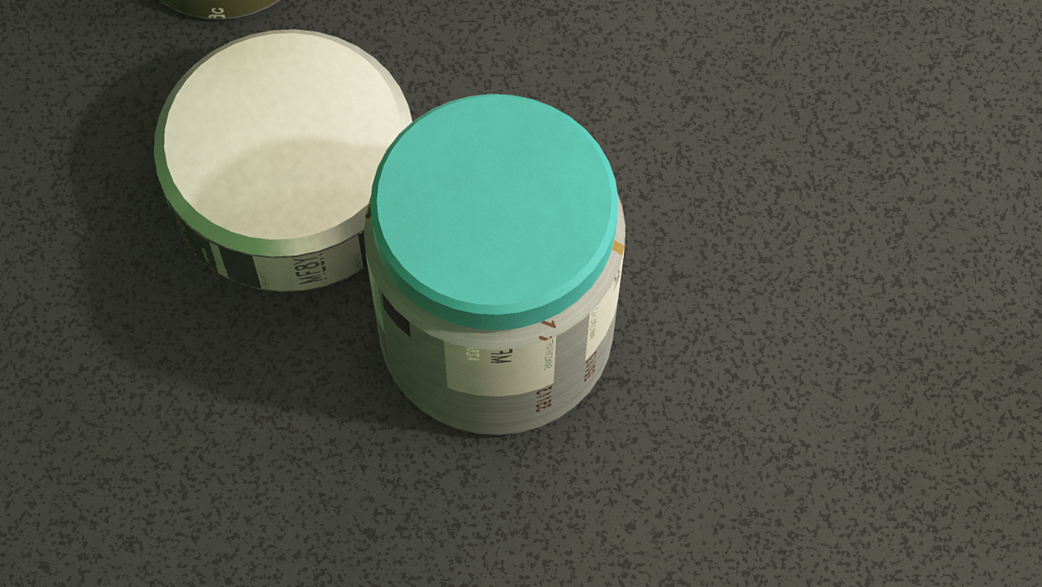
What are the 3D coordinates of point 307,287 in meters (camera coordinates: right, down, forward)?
(-0.071, -0.002, 0.621)

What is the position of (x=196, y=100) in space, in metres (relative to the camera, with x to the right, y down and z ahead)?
(-0.106, -0.063, 0.617)

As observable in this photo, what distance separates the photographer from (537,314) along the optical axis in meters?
0.527

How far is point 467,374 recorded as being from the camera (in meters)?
0.556

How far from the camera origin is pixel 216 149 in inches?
23.99

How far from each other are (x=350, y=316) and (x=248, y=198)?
53 millimetres

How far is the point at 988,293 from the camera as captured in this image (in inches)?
24.73

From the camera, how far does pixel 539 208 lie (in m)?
0.533

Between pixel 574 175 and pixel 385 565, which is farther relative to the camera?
pixel 385 565

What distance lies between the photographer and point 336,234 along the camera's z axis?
0.599m

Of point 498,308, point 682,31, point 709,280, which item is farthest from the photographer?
point 682,31

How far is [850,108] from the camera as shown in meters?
0.658

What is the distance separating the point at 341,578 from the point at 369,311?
0.092m

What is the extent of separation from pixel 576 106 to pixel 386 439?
5.46 inches

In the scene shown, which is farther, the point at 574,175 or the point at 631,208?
the point at 631,208

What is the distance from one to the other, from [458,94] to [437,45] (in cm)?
2.2

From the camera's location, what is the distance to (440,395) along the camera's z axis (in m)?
0.580
